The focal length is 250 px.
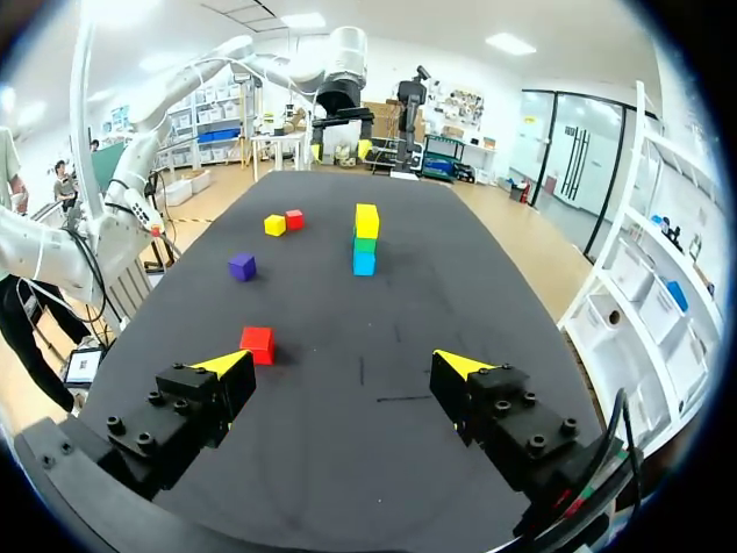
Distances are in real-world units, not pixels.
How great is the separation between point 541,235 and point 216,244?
349.0 centimetres

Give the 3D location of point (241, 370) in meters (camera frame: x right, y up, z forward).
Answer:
(-0.051, -0.039, 0.086)

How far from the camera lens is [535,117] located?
316.1cm

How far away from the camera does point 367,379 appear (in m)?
0.246

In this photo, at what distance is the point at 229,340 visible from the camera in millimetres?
254

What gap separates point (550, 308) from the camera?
154.8 cm

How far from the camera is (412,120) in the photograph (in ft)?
7.187

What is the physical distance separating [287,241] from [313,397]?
1.000 ft

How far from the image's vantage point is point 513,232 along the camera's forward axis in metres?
2.546

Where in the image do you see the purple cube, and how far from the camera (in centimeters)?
(242, 266), 32.0 centimeters

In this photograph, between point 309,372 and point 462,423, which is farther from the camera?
point 309,372

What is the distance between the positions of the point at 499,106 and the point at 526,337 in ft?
17.185

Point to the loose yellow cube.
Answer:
(273,224)

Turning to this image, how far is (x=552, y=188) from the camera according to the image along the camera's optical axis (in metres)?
3.275

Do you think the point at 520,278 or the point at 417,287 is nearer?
the point at 417,287

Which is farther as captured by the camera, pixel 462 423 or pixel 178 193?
pixel 178 193

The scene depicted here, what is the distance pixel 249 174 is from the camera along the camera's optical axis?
311.7 centimetres

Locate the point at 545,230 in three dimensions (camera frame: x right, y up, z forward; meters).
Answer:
(2.604, 0.636, 2.865)

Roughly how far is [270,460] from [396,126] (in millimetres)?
4118
